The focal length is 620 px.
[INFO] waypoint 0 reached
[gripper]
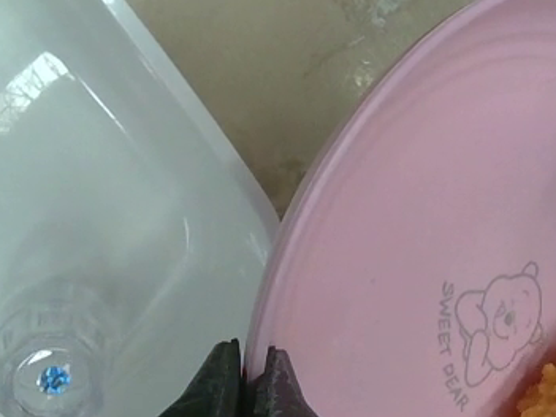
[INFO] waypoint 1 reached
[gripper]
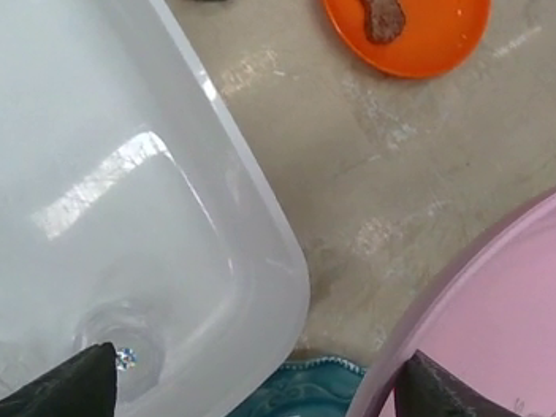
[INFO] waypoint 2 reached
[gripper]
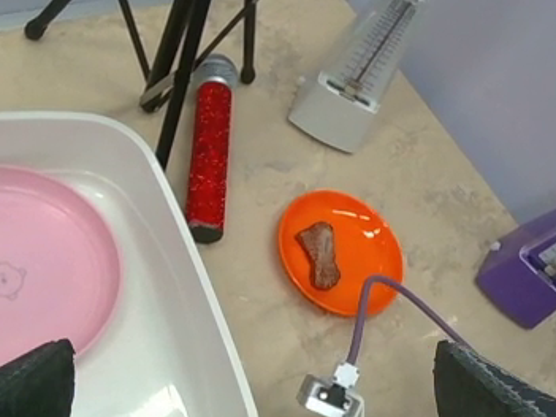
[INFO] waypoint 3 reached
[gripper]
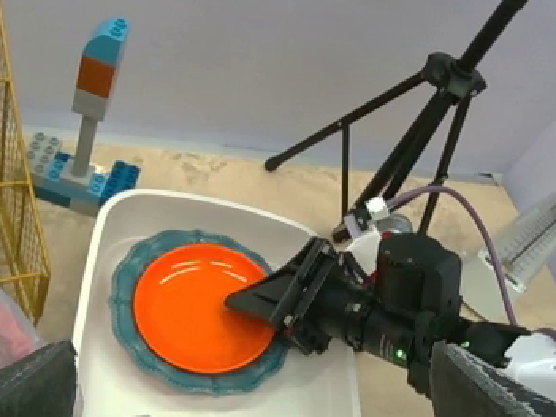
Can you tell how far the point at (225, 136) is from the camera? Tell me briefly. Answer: About 88.3 cm.
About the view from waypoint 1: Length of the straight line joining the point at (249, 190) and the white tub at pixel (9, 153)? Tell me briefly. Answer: About 16.2 cm.
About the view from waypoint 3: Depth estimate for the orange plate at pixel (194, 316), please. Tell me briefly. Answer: It's about 64.5 cm away.
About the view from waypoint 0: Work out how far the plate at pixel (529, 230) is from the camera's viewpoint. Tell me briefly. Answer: Roughly 18.8 cm.
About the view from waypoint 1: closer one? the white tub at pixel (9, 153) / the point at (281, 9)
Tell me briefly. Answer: I'd say the white tub at pixel (9, 153).
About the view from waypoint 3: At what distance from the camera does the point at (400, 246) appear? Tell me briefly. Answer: 52.5 cm, roughly.
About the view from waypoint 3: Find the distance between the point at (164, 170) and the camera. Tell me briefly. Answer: Approximately 81.2 cm.
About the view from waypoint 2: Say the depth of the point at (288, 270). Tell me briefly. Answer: Around 63.2 cm.
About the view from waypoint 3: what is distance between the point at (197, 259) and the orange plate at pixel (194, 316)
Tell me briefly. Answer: It's about 7.0 cm.
